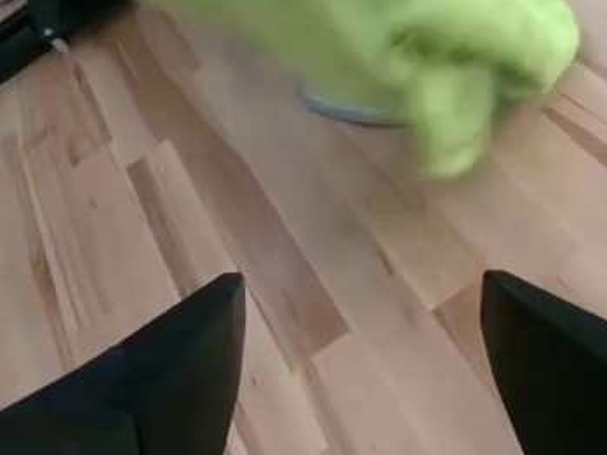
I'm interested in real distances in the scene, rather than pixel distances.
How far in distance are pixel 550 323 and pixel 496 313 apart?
0.059 feet

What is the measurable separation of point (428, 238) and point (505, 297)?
258 millimetres

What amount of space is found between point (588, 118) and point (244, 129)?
0.245 meters

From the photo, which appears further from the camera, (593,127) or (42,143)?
(42,143)

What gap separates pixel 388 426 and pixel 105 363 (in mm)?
263

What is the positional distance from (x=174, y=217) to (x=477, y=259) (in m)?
0.222

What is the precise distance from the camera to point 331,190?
389 millimetres

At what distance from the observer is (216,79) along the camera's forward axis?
1.578ft

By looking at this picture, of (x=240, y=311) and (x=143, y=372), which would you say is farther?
(x=240, y=311)

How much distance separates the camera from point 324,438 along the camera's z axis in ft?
1.039

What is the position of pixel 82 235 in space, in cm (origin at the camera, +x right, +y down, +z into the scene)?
(-17.5, 0.6, 45.2)

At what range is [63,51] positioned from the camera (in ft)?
1.908

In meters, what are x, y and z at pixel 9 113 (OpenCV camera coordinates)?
(-0.294, -0.114, 0.564)

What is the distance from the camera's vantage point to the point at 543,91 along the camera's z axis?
0.352 meters

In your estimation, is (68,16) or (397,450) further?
(68,16)

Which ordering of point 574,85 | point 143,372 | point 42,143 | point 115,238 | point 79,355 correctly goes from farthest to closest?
point 42,143 → point 115,238 → point 79,355 → point 574,85 → point 143,372

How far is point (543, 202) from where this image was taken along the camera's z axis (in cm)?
33.2

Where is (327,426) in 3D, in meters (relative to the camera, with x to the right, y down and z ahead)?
(0.014, 0.111, 0.319)

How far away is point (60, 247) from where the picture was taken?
45.4 cm

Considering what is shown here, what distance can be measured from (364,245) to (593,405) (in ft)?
0.952

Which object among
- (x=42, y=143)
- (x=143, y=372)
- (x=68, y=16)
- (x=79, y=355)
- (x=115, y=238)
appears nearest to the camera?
(x=143, y=372)

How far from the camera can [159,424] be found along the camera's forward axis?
0.064m

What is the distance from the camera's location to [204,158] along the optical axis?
44.3 cm
